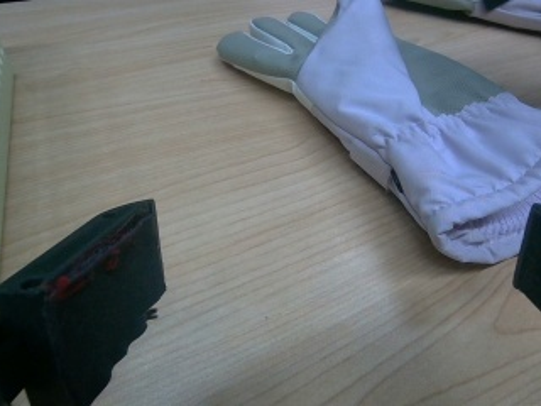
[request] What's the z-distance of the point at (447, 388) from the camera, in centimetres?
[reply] about 11.1 cm
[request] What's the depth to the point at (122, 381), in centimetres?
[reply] about 12.0 cm
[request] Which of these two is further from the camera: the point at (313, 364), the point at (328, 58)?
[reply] the point at (328, 58)
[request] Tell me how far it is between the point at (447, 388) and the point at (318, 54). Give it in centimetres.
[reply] about 17.1 cm
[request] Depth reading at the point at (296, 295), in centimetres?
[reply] about 13.8 cm
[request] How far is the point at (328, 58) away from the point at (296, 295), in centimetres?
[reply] about 13.0 cm
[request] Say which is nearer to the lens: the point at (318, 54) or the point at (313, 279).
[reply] the point at (313, 279)
